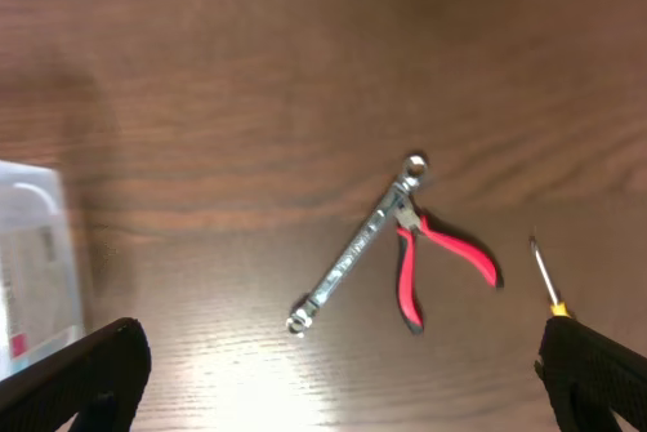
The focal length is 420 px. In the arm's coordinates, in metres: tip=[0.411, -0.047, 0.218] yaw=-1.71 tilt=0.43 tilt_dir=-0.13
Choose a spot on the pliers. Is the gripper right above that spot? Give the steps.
Pliers: pixel (413, 223)
Where the gripper would land: (339, 244)
Gap right in the picture ≈ 0.054 m
Gap up in the picture ≈ 0.017 m
Picture right, in the arm's axes = (cos(yaw), sin(yaw)) = (cos(-1.71), sin(-1.71)) = (-0.139, -0.990)
Picture up, in the arm's axes = (-sin(yaw), cos(yaw)) = (0.990, -0.139)
Move = gap right × picture right + gap up × picture up = 0.054 × (-0.139, -0.990) + 0.017 × (0.990, -0.139) = (0.009, -0.056) m
New position = tip + move = (0.411, -0.047) + (0.009, -0.056) = (0.420, -0.103) m
Length of the move = √(0.009² + (-0.056)²) = 0.057 m
Lined up (within 0.02 m)? 0.057 ≥ 0.02, so no
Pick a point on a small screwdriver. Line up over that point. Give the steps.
Small screwdriver: pixel (560, 307)
Where the gripper would land: (339, 244)
Gap right in the picture ≈ 0.169 m
Gap up in the picture ≈ -0.047 m
Picture right, in the arm's axes = (cos(yaw), sin(yaw)) = (cos(-1.71), sin(-1.71)) = (-0.139, -0.990)
Picture up, in the arm's axes = (-sin(yaw), cos(yaw)) = (0.990, -0.139)
Move = gap right × picture right + gap up × picture up = 0.169 × (-0.139, -0.990) + (-0.047) × (0.990, -0.139) = (-0.070, -0.161) m
New position = tip + move = (0.411, -0.047) + (-0.070, -0.161) = (0.341, -0.208) m
Length of the move = √((-0.070)² + (-0.161)²) = 0.176 m
Lined up already (within 0.02 m)? 0.176 ≥ 0.02, so no
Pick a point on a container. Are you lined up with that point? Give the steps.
Container: pixel (3, 292)
Where the gripper would land: (339, 244)
Gap right in the picture ≈ -0.198 m
Gap up in the picture ≈ -0.021 m
Picture right, in the arm's axes = (cos(yaw), sin(yaw)) = (cos(-1.71), sin(-1.71)) = (-0.139, -0.990)
Picture up, in the arm's axes = (-sin(yaw), cos(yaw)) = (0.990, -0.139)
Move = gap right × picture right + gap up × picture up = -0.198 × (-0.139, -0.990) + (-0.021) × (0.990, -0.139) = (0.007, 0.199) m
New position = tip + move = (0.411, -0.047) + (0.007, 0.199) = (0.418, 0.152) m
Length of the move = √(0.007² + 0.199²) = 0.199 m
Lined up (within 0.02 m)? 0.199 ≥ 0.02, so no
